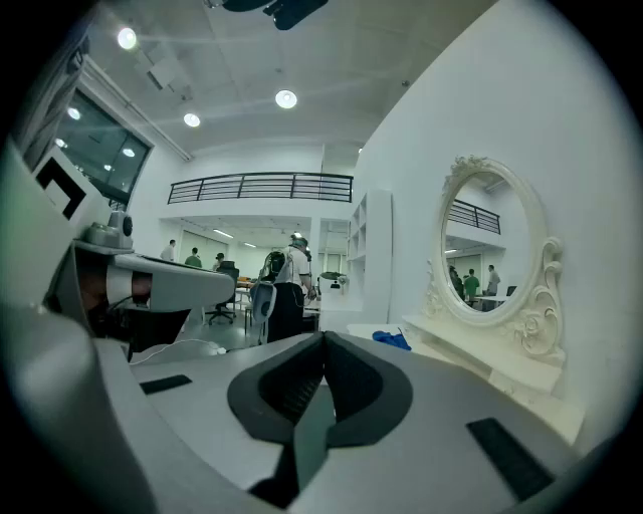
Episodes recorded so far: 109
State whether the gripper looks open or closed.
The gripper looks closed, with its dark jaws meeting at the tip.
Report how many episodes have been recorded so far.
109 episodes
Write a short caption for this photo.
Gripper's view of a bright white workspace
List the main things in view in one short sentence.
In view are a dark gripper, an ornate white oval mirror, a blue item, white shelves, an office chair, several people and a balcony with a black railing.
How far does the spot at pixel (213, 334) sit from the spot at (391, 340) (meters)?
2.61
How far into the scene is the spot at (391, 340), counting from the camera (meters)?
0.60
